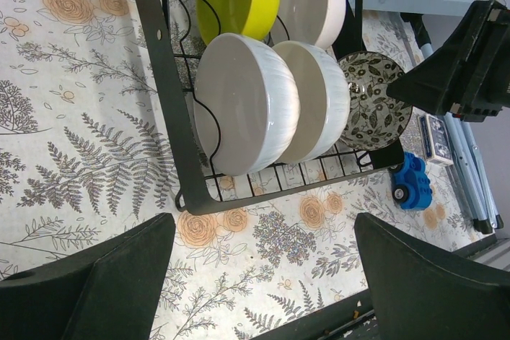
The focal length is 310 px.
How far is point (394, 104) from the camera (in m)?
0.352
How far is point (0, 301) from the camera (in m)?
0.052
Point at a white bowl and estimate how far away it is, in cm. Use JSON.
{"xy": [245, 83], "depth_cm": 24.0}
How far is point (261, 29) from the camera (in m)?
0.300
